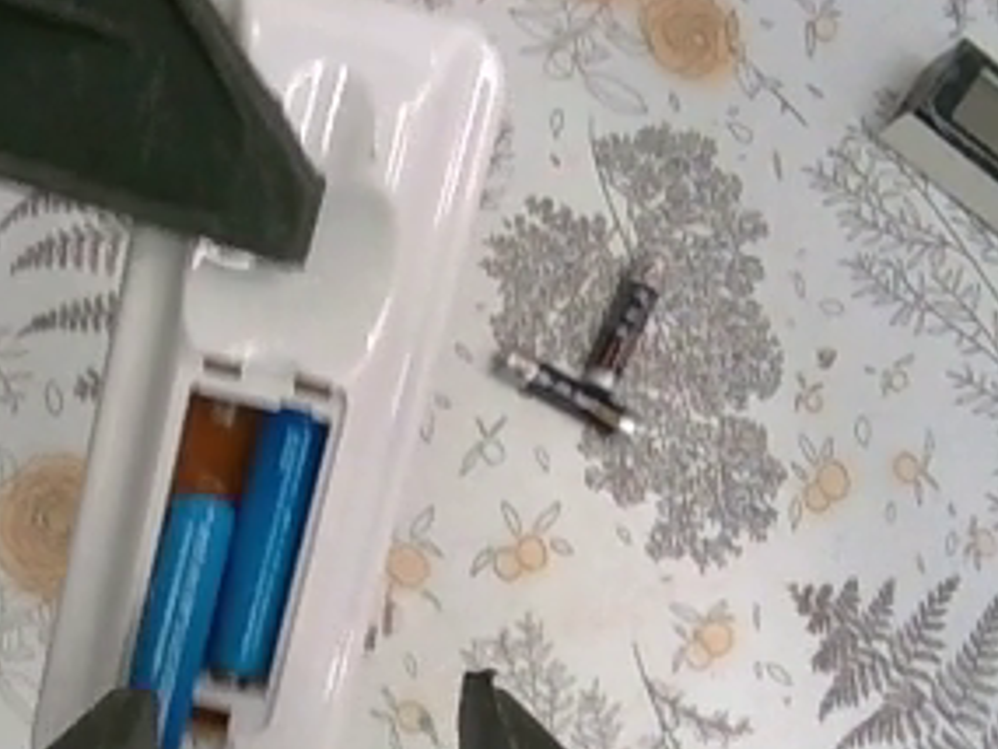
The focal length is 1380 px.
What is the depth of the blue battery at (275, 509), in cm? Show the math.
Physical size ≈ 4.2 cm
Edge pixels: (235, 681), (298, 412)
Size in pixels = √((298 − 235)² + (681 − 412)²) = 276 px
Depth = focal length × physical size / size in pixels = 1380 × 4.2 / 276 = 21.0 cm
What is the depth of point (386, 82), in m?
0.190
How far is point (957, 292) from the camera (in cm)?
41.9
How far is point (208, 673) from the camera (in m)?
0.211
